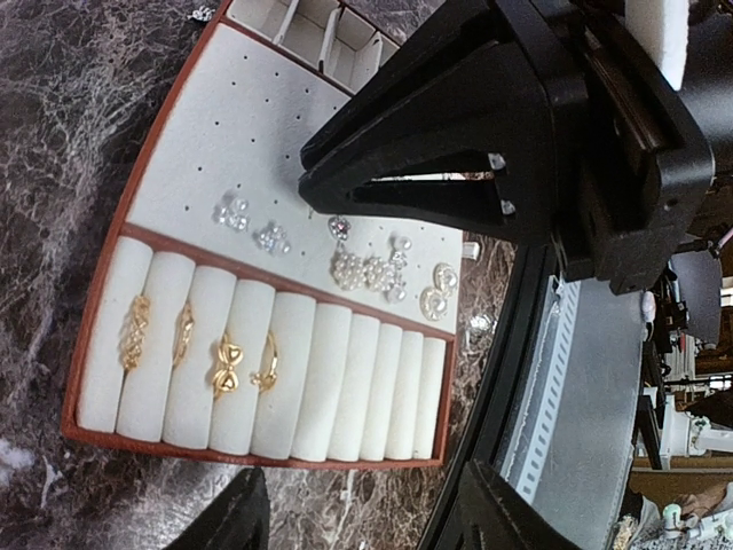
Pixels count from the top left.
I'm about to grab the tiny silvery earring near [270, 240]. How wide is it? roughly 10 millimetres
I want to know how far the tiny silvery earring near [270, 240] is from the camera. roughly 128 millimetres
